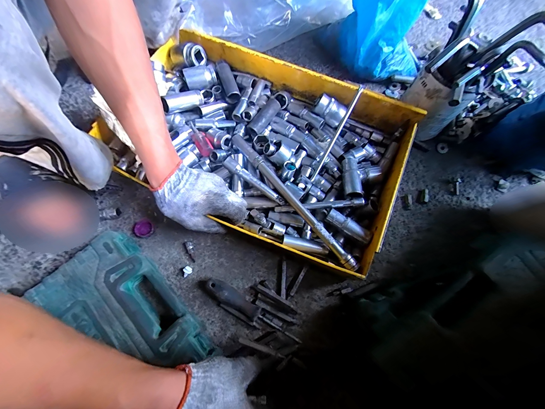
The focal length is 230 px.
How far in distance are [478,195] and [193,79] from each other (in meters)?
0.602

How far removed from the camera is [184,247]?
0.406 metres

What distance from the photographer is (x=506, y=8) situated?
72.6 cm

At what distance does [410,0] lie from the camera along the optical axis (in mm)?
431

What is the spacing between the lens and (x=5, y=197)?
0.376 metres

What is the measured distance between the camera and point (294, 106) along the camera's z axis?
463 mm

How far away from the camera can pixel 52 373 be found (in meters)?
0.199

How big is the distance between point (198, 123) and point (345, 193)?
306 millimetres

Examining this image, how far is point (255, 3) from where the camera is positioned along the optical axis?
56.0 cm

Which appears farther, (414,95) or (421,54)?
(421,54)

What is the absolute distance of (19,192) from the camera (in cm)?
37.6

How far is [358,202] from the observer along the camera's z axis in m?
0.388

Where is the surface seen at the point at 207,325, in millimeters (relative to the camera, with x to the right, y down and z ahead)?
(-103, 193, 367)

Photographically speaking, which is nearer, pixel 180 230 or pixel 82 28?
pixel 82 28

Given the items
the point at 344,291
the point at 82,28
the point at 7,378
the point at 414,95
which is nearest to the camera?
the point at 7,378

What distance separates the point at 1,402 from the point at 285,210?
357mm

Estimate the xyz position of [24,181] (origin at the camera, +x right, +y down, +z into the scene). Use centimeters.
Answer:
(-40.5, -3.7, 37.6)

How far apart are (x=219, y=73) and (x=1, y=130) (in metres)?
0.375

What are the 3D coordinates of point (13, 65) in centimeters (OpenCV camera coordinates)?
(-16.5, -8.9, 14.7)

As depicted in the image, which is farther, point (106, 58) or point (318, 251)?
point (318, 251)

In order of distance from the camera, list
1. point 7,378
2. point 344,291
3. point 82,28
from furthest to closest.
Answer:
1. point 344,291
2. point 82,28
3. point 7,378

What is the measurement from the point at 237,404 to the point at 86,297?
0.258 metres

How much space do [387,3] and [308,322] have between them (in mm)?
581
